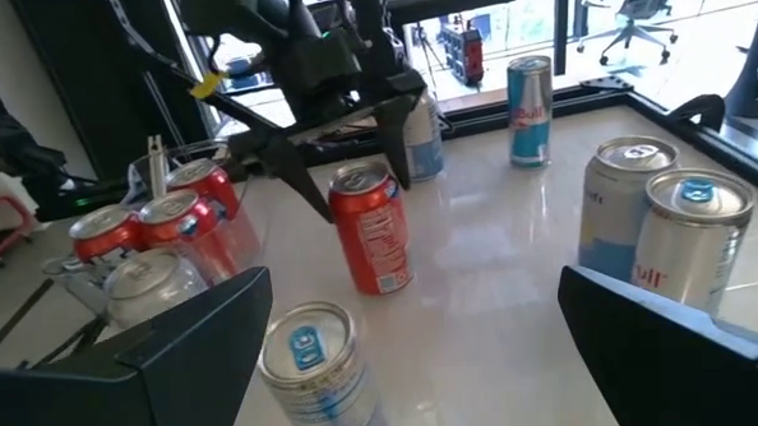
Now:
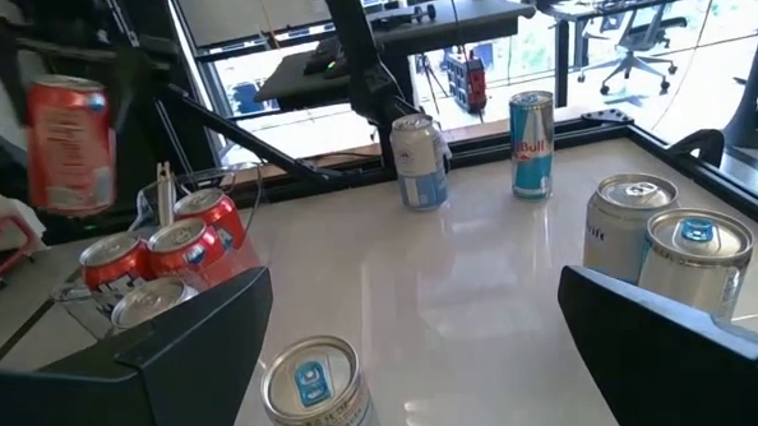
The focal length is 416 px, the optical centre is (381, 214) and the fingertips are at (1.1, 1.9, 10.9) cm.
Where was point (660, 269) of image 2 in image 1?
[659, 230]
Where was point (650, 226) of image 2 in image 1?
[649, 187]
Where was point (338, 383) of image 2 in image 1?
[333, 347]
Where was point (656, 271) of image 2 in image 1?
[655, 232]
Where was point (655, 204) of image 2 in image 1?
[654, 166]
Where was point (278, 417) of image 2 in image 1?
[274, 381]
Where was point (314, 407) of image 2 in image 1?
[309, 370]
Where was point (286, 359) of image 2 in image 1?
[281, 324]
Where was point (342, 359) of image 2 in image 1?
[337, 323]
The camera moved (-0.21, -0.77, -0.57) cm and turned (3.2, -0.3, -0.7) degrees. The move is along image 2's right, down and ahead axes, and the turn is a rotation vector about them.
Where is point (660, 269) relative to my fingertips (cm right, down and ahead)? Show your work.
In image 1: (659, 230)
Lens distortion: small
Corrected for the turn = (659, 230) rotated by (-3.2, 0.3, 0.7) degrees = (663, 257)
Disparity in y = 257 − 269 = -12 px
Pixels from centre = 257 − 214 = 43 px
Depth = (focal length × move down − pixels from centre × move ahead) / disparity = (416 × (-0.77) − 43 × (-0.57)) / (-12) = (-320.32 − (-24.51)) / (-12) = -295.81 / (-12) = 24.7 cm
Right of the camera ≈ 16.8 cm
Down from the camera ≈ 3.3 cm
Offset = (right, down, depth) − fingertips = (16.8, 3.3, 24.7) − (1.1, 1.9, 10.9) = (15.7, 1.4, 13.8) cm
Would closing now pinch that exact spot? no
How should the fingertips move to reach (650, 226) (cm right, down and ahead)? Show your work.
In image 1: (649, 187)
Lens distortion: small
Corrected for the turn = (649, 187) rotated by (-3.2, 0.3, 0.7) degrees = (652, 214)
Disparity in y = 214 − 226 = -12 px
Pixels from centre = 214 − 214 = 0 px
Depth = (focal length × move down − pixels from centre × move ahead) / disparity = (416 × (-0.77) − 0 × (-0.57)) / (-12) = (-320.32 − 0) / (-12) = -320.32 / (-12) = 26.7 cm
Right of the camera = (x − centre x) × depth / focal length = (650 − 381) × 26.7 / 416 = 17.3 cm
Down from the camera = (y − centre y) × depth / focal length = (226 − 214) × 26.7 / 416 = 0.8 cm
Offset = (right, down, depth) − fingertips = (17.3, 0.8, 26.7) − (1.1, 1.9, 10.9) = (16.2, -1.1, 15.8) cm
Would closing now pinch that exact spot? no
